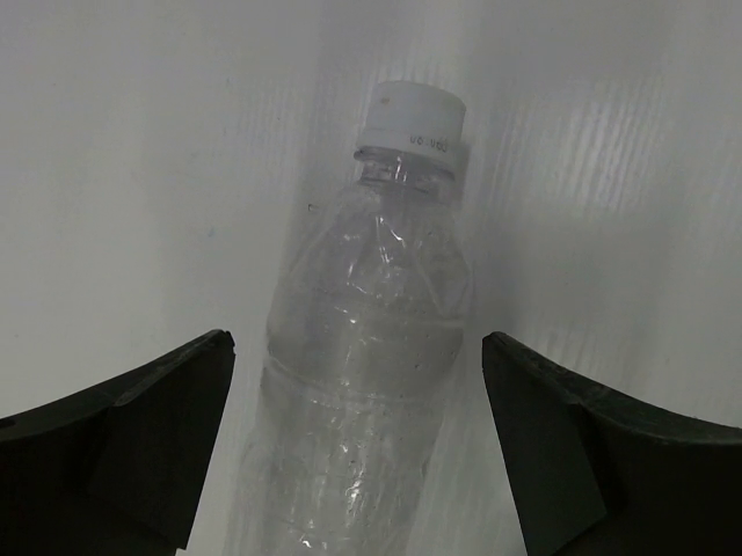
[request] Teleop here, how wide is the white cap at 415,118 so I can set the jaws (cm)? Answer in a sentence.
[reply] From the image, the width of the white cap at 415,118 is estimated at 3.2 centimeters.
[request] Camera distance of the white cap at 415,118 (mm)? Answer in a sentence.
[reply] The white cap at 415,118 is at a depth of 147 millimeters.
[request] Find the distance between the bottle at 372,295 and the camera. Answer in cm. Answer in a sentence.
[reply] The bottle at 372,295 sits 14.0 centimeters from the camera.
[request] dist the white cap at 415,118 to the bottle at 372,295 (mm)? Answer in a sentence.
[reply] The Euclidean distance from the white cap at 415,118 to the bottle at 372,295 measures 59 millimeters.
